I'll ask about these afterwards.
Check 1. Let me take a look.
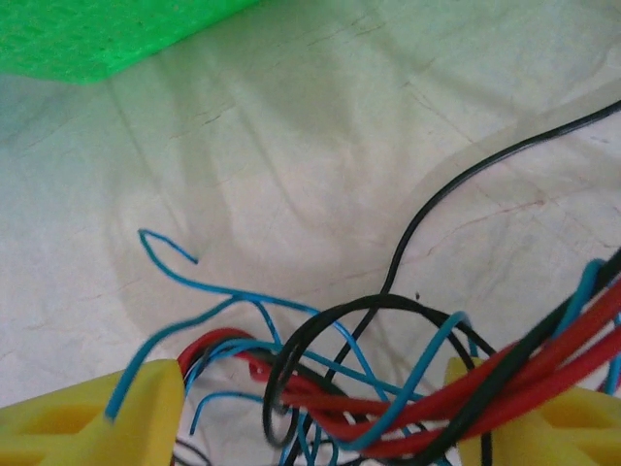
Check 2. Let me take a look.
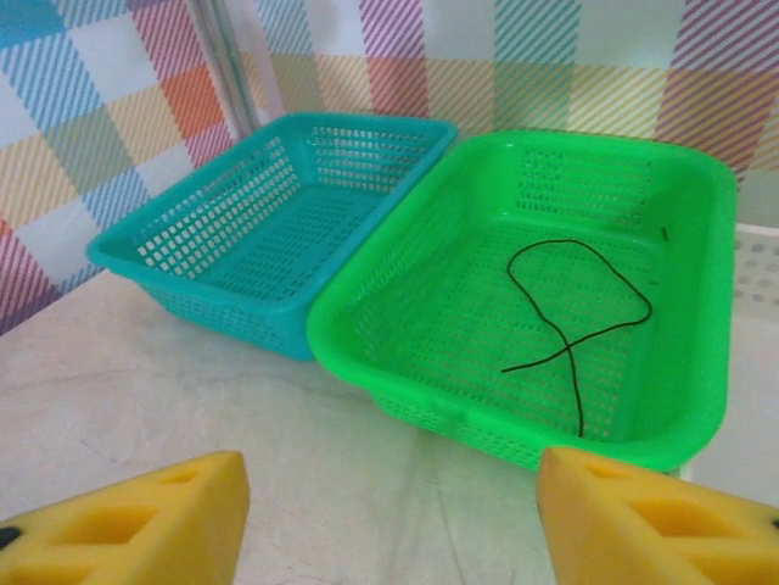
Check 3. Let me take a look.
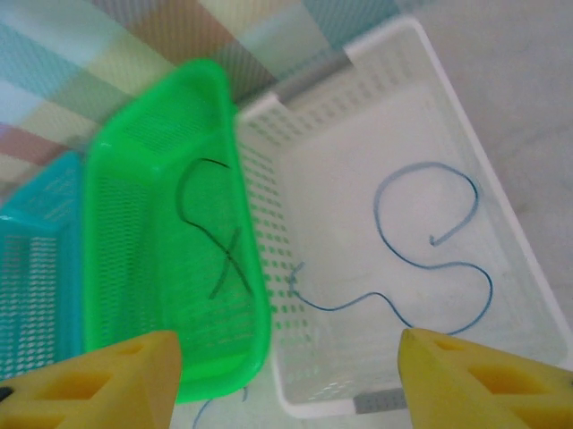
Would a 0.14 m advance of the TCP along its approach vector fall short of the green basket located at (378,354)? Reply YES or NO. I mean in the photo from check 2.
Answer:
YES
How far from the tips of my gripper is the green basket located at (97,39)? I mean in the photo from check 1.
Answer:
0.134 m
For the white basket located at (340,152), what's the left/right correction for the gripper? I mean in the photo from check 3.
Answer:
0.063 m to the right
